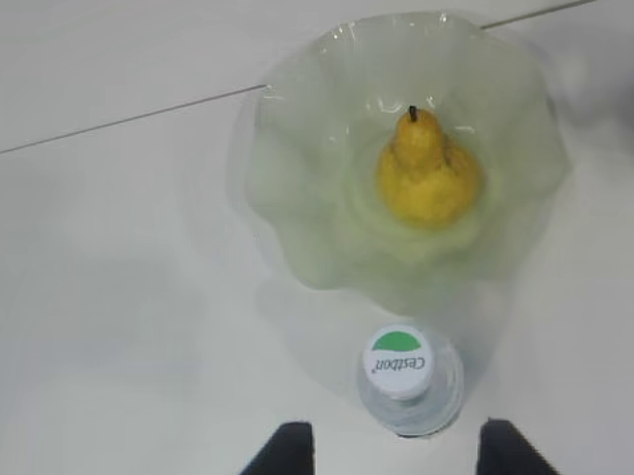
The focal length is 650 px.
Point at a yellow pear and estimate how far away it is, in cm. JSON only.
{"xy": [426, 175], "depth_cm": 42.6}
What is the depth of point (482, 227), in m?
0.473
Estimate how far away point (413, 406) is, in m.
0.307
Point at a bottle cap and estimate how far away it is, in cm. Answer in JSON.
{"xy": [399, 352], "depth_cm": 28.7}
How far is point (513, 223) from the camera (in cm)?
44.7
